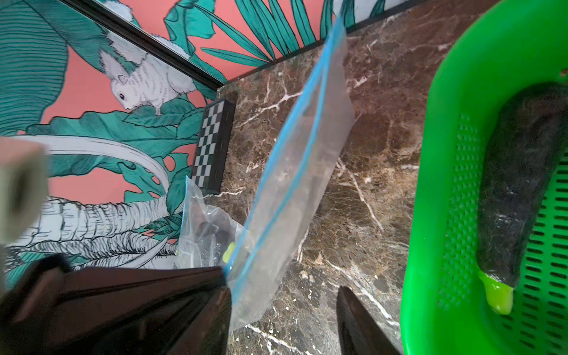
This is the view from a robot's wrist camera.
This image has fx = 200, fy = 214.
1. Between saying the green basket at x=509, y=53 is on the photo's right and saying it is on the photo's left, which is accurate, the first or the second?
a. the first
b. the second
a
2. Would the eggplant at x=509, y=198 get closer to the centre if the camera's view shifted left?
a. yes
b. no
b
